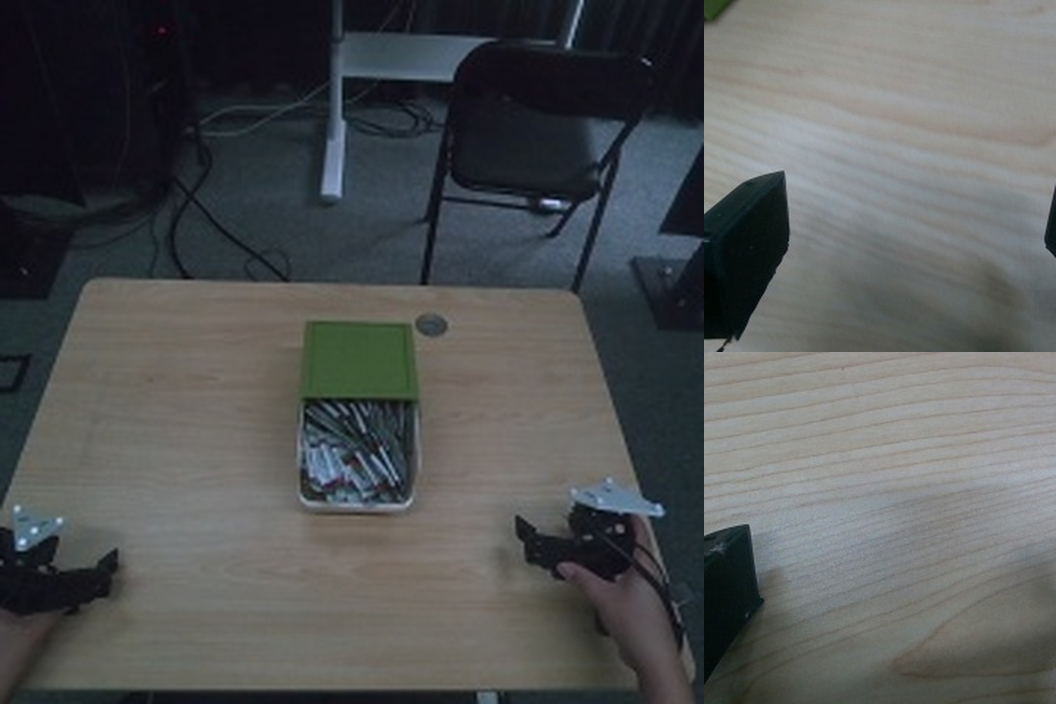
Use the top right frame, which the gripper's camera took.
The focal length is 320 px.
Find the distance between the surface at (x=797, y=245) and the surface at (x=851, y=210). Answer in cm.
2.5 centimeters

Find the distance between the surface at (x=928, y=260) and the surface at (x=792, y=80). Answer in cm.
11.9 centimeters

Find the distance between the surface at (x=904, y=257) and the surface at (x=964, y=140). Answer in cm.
6.2 centimeters

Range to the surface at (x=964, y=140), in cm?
14.7 centimeters

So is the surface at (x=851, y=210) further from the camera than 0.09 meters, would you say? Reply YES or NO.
YES

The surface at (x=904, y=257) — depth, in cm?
12.1 centimeters

